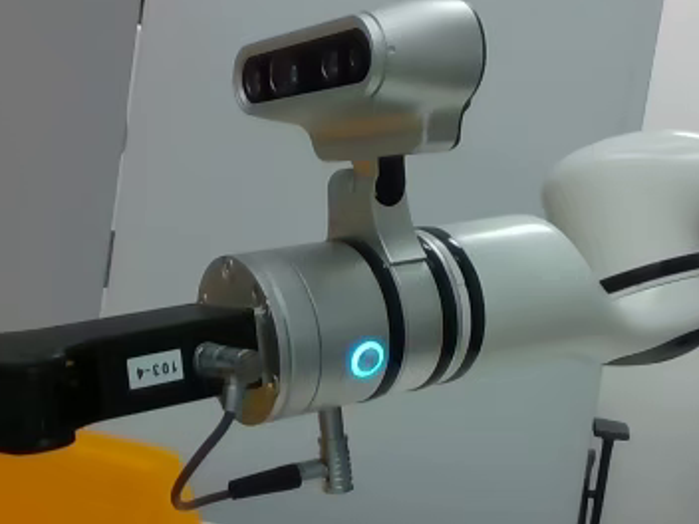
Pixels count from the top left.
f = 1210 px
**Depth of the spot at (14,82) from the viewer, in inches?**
30.1 inches

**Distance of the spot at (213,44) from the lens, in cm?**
92.3 centimetres

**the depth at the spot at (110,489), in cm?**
54.5 centimetres

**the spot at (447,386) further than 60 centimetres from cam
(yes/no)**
Yes

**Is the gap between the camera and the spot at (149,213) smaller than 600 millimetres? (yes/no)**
No

